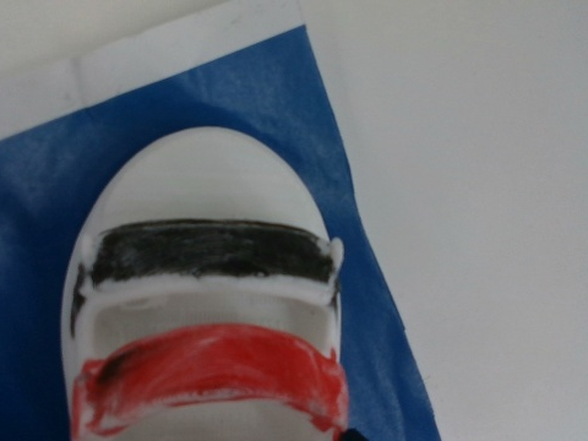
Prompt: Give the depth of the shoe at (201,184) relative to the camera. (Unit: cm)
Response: About 13 cm

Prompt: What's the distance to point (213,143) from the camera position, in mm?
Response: About 132 mm

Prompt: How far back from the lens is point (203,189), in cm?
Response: About 13 cm

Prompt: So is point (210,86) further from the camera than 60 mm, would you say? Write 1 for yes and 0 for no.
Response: 1

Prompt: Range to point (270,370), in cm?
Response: About 12 cm

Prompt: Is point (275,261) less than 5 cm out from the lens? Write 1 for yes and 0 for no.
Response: 0

